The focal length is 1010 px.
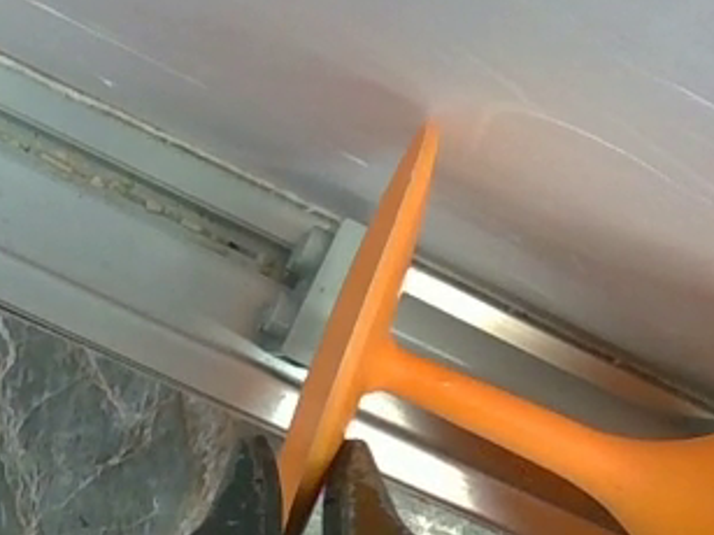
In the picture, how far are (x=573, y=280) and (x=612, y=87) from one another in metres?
0.070

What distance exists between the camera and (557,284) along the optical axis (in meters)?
0.186

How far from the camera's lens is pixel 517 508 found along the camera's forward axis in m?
0.196

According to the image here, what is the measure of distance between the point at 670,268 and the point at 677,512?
0.038 metres

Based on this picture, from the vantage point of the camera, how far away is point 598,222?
6.06 inches

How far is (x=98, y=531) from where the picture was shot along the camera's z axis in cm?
18.1

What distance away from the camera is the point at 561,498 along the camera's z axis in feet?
0.654

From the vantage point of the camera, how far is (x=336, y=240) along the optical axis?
0.643ft

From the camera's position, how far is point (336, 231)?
0.651ft

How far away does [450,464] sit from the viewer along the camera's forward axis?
7.68 inches

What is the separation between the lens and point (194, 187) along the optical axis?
0.194m

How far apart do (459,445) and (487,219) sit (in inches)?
1.98

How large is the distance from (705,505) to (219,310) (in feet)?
0.303

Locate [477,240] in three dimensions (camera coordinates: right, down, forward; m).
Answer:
(0.021, -0.005, 0.181)

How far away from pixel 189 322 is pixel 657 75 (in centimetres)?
10.6

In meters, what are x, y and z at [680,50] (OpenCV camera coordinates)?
(0.032, -0.022, 0.104)

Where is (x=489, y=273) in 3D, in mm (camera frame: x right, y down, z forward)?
(25, 1, 194)
